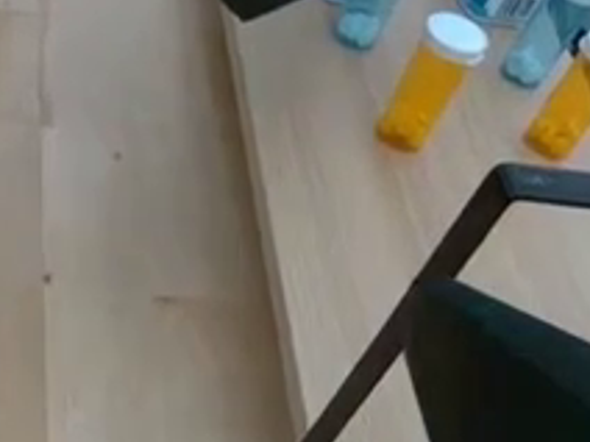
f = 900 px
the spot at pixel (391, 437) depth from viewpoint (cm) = 32.3
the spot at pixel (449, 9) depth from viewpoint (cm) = 52.4
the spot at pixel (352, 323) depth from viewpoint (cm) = 35.1
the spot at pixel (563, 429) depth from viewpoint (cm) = 8.2
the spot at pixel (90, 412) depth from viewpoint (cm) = 33.8
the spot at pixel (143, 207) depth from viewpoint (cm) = 41.4
